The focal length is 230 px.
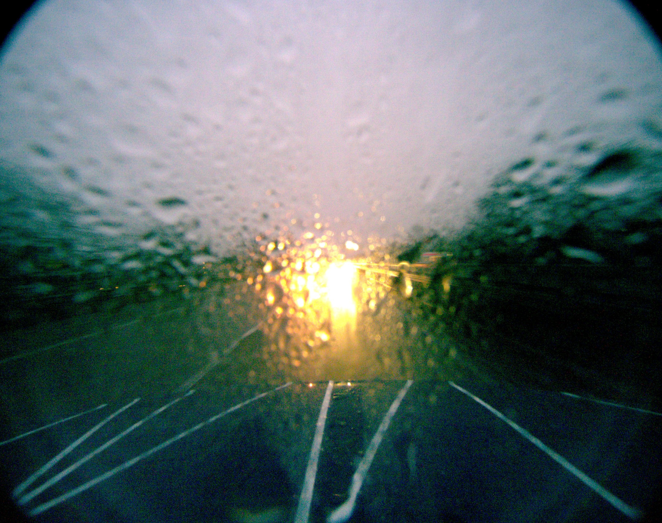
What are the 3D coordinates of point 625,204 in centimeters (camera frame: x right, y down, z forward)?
(2086, -422, 1653)

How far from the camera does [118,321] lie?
7679 mm

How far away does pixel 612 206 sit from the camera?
61.9ft

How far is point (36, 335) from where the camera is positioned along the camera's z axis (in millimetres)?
6397

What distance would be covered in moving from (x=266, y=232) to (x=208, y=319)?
40131 millimetres

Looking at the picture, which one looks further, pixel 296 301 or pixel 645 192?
pixel 645 192

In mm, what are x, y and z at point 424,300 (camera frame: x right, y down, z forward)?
(3470, 1353, 8745)

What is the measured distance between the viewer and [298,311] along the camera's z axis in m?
8.13

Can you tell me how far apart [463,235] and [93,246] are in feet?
152

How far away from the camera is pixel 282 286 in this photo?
674 inches

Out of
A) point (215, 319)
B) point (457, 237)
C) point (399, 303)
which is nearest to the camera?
point (215, 319)

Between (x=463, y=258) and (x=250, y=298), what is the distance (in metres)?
37.4

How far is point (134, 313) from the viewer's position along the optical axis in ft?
29.5

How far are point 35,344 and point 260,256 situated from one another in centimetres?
3975

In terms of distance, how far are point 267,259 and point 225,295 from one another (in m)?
33.5

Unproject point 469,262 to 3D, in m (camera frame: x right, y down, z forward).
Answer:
(21.71, -0.30, 36.88)

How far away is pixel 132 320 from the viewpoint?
7794 millimetres

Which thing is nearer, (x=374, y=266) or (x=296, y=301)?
(x=296, y=301)

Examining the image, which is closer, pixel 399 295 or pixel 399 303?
pixel 399 303

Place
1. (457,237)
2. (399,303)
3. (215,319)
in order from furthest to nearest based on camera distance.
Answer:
(457,237)
(399,303)
(215,319)

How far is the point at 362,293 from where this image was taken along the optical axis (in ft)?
39.4

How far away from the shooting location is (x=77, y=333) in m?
6.39

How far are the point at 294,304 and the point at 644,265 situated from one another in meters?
23.2
